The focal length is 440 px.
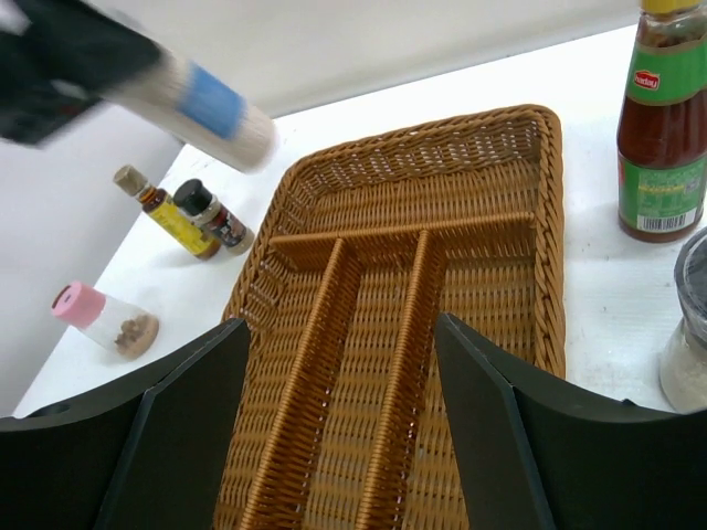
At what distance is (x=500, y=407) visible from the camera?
0.082 metres

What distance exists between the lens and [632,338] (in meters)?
0.296

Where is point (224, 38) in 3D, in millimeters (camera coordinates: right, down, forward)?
(-199, -352, 656)

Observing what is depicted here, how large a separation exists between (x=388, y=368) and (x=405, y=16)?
455mm

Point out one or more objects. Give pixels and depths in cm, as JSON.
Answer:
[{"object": "yellow bottle", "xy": [167, 211], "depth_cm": 53.0}, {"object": "woven basket", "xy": [420, 137], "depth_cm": 43.0}, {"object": "sauce bottle", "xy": [663, 133], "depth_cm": 24.9}]

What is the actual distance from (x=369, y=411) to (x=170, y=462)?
0.908 ft

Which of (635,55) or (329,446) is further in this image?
(329,446)

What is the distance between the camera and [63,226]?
2.376 ft

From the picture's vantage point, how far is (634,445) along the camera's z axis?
45mm

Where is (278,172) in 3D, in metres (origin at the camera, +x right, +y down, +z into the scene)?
(-0.111, -0.139, 0.630)

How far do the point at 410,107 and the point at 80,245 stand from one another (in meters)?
0.604

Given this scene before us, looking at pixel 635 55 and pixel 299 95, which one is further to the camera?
pixel 299 95

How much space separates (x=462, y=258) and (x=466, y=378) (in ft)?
0.927

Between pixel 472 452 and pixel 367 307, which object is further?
pixel 367 307

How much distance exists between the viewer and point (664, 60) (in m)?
0.222

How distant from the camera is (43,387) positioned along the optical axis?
0.610 meters

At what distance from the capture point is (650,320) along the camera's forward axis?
0.297 m

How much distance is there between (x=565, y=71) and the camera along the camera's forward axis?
0.473 metres
